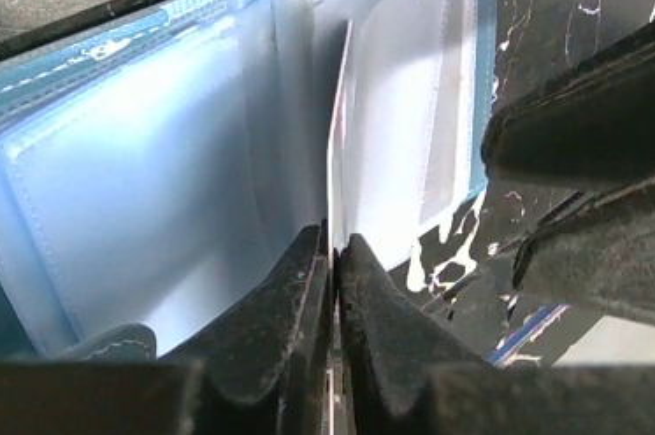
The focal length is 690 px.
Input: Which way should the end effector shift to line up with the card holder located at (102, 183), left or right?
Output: Left
